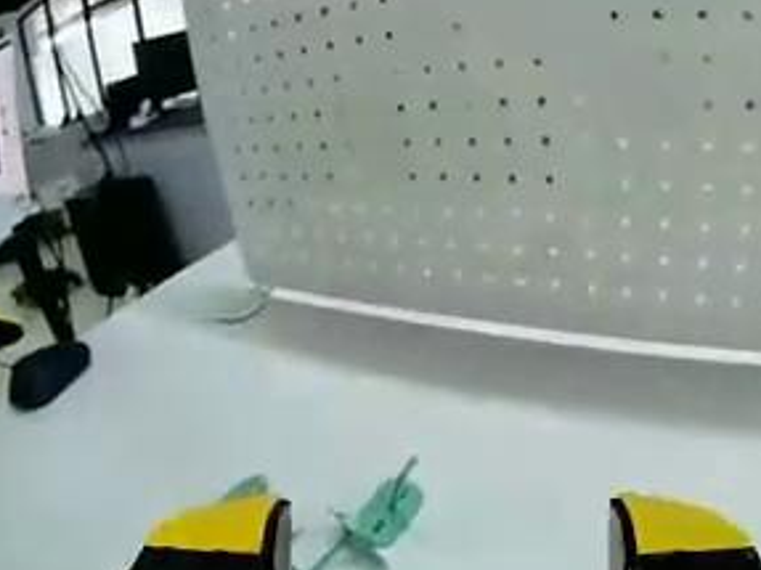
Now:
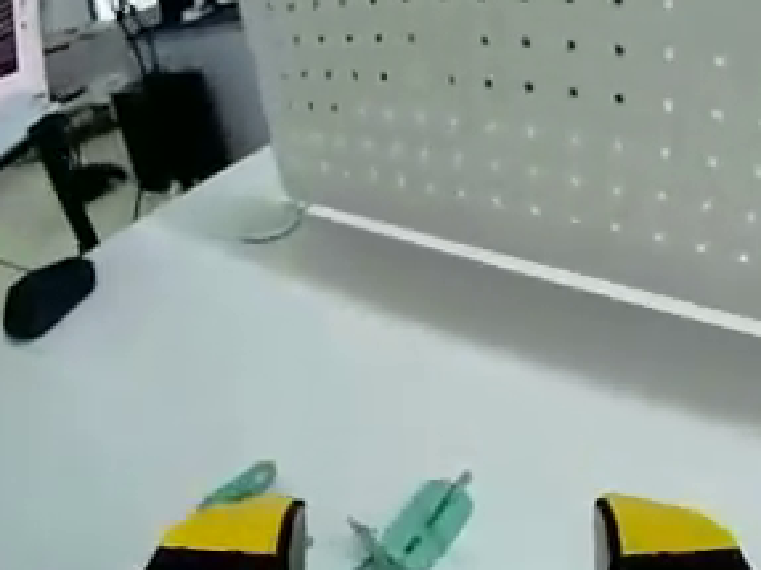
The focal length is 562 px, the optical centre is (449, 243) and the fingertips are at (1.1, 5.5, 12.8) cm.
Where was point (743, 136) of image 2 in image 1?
[649, 198]
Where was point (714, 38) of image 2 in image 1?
[614, 123]
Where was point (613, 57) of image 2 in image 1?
[528, 146]
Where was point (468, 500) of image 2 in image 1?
[417, 487]
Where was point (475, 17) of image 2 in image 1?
[409, 124]
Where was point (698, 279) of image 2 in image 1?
[626, 318]
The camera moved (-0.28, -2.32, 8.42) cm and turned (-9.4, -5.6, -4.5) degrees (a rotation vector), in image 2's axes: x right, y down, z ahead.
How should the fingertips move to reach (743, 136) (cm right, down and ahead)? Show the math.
Same point in image 1: (649, 198)
Lens distortion: too large to triangulate
Estimated depth ~ 24.2 cm
Right of the camera ~ 14.3 cm
Down from the camera ~ -5.2 cm
Offset = (right, down, depth) - fingertips = (14.3, -5.2, 24.2) - (1.1, 5.5, 12.8) = (13.2, -10.7, 11.4) cm
If I closed now, would that point be between the fingertips? no
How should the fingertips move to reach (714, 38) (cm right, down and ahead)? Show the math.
Same point in image 1: (614, 123)
Lens distortion: too large to triangulate
Estimated depth ~ 22.6 cm
Right of the camera ~ 12.2 cm
Down from the camera ~ -9.5 cm
Offset = (right, down, depth) - fingertips = (12.2, -9.5, 22.6) - (1.1, 5.5, 12.8) = (11.1, -15.0, 9.8) cm
If I closed now, would that point be between the fingertips? no
